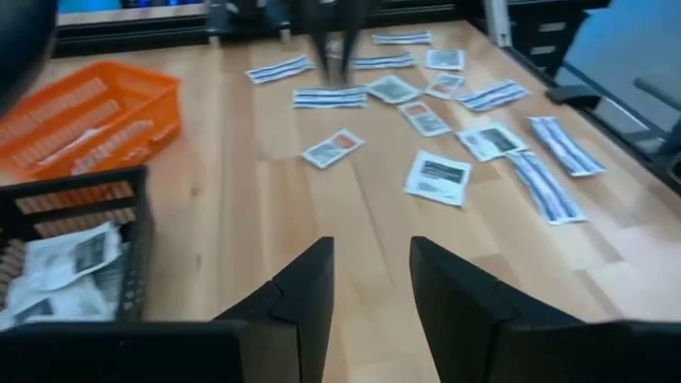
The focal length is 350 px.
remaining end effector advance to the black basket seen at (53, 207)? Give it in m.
0.139 meters

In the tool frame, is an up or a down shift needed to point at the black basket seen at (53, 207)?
down

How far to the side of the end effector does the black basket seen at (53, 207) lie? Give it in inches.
8.9 inches left

